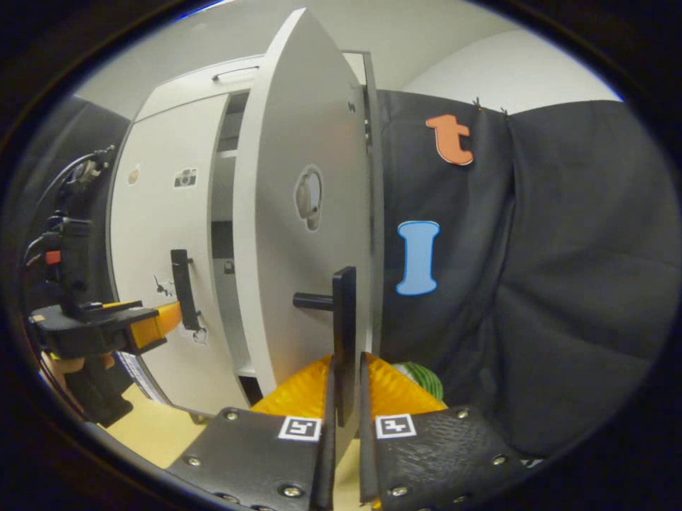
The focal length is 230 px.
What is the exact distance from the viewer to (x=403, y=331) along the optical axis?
0.795m

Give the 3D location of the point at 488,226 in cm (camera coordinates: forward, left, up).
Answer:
(70.2, -53.8, 12.7)

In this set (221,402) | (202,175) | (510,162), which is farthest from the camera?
(510,162)

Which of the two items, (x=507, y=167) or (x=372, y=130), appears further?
(x=507, y=167)

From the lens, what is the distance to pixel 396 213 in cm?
72.8

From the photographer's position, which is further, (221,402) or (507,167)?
(507,167)

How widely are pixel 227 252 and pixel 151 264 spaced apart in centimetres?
29.3

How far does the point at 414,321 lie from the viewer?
2.576 feet

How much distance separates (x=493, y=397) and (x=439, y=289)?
29.74 inches

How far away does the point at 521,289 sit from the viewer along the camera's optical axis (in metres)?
0.657

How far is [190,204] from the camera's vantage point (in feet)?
0.893

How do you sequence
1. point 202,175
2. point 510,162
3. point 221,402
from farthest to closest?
1. point 510,162
2. point 221,402
3. point 202,175

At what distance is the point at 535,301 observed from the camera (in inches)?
23.46

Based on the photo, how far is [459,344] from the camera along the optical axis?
83.5cm

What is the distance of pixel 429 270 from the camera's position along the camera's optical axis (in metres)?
0.752

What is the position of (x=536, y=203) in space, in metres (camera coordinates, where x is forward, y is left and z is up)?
(0.593, -0.727, 0.229)

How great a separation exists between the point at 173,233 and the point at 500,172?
101.5 centimetres

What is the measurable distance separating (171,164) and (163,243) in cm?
14.5

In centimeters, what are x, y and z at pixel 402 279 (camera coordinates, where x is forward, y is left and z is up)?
(75.9, -21.2, -9.3)

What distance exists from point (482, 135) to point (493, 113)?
8.68 inches

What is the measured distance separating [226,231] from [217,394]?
1.484ft

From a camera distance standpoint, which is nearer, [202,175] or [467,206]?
[202,175]

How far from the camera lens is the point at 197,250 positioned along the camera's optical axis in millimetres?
279
